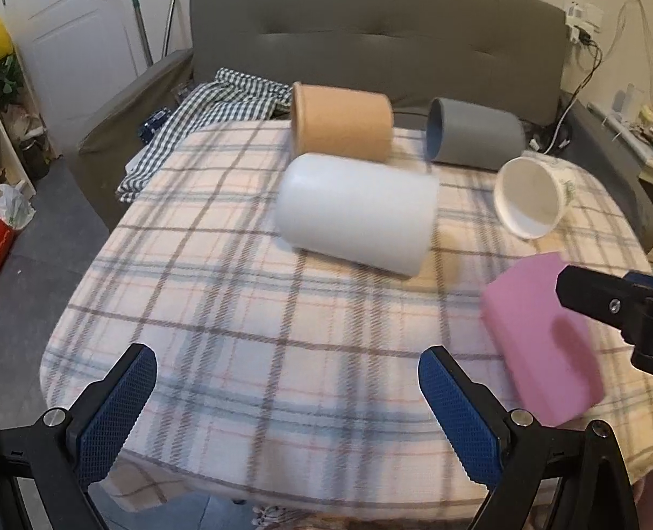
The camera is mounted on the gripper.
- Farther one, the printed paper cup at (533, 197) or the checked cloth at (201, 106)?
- My answer is the checked cloth.
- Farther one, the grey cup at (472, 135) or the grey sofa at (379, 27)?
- My answer is the grey sofa.
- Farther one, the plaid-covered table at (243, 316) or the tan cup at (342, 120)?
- My answer is the tan cup.
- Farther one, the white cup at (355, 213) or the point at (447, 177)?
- My answer is the point at (447, 177).
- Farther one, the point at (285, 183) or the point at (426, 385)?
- My answer is the point at (285, 183).
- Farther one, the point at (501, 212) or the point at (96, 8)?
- My answer is the point at (96, 8).
